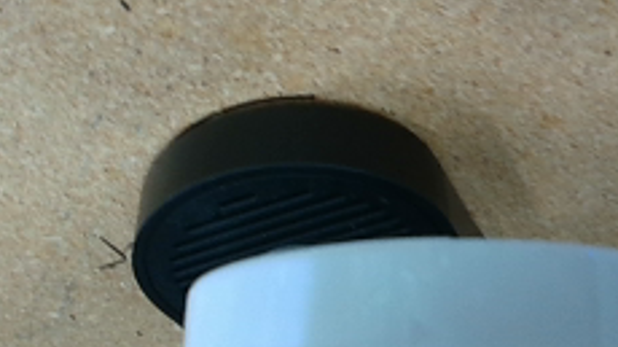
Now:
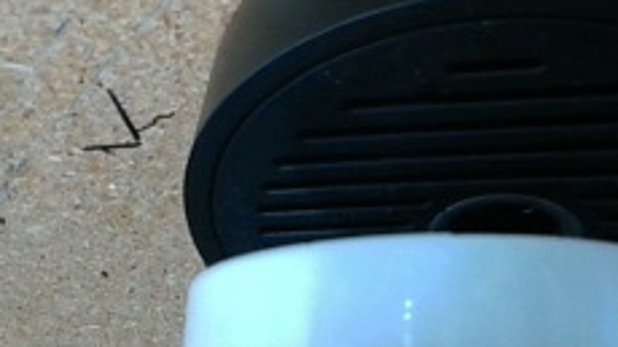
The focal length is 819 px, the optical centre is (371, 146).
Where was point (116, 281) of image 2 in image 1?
[147, 335]
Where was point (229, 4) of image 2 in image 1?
[139, 186]
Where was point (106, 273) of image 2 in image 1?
[139, 332]
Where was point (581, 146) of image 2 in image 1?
[299, 219]
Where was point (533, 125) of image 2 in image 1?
[271, 216]
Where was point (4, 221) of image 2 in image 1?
[74, 317]
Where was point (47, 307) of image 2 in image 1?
out of view
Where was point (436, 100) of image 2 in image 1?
[223, 218]
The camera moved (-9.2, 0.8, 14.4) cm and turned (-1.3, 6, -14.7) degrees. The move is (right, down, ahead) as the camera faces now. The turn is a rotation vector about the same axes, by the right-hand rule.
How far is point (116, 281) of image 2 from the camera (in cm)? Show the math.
In image 1: (147, 335)
Lens distortion: small
Without the rotation = (147, 335) rotated by (1.3, -6, 14.7) degrees = (13, 246)
Shift in x = 13 - 116 = -103 px
Pixels from centre = 13 - 371 = -358 px
Depth = (focal length * move right - pixels from centre * move ahead) / shift = (819 * (-9.2) - (-358) * 14.4) / (-103) = (-7534.8 - (-5155.2)) / (-103) = -2379.6 / (-103) = 23.1 cm
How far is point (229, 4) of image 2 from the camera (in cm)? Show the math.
In image 1: (139, 186)
Lens distortion: small
Without the rotation = (139, 186) rotated by (1.3, -6, 14.7) degrees = (44, 95)
Shift in x = 44 - 229 = -185 px
Pixels from centre = 44 - 371 = -327 px
Depth = (focal length * move right - pixels from centre * move ahead) / shift = (819 * (-9.2) - (-327) * 14.4) / (-185) = (-7534.8 - (-4708.8)) / (-185) = -2826 / (-185) = 15.3 cm
